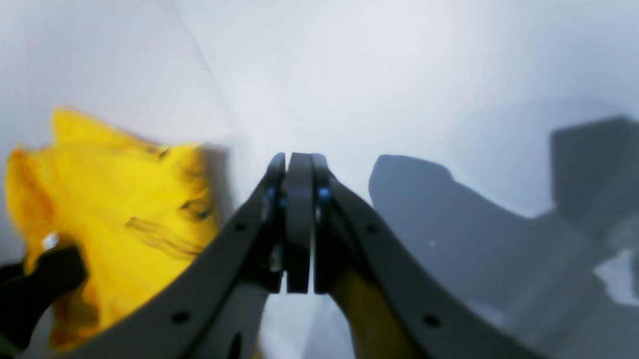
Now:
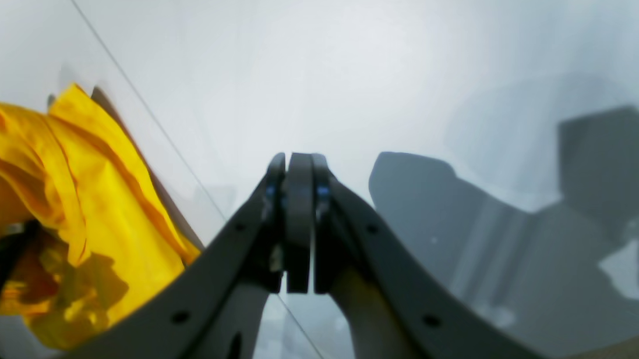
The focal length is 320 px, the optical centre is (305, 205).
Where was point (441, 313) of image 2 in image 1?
on the gripper
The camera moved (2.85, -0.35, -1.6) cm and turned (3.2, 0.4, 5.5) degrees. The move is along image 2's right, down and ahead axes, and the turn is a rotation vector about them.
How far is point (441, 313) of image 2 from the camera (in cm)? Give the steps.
In image 1: it moves with the camera, so can't triangulate
Estimated depth ≈ 5.9 cm
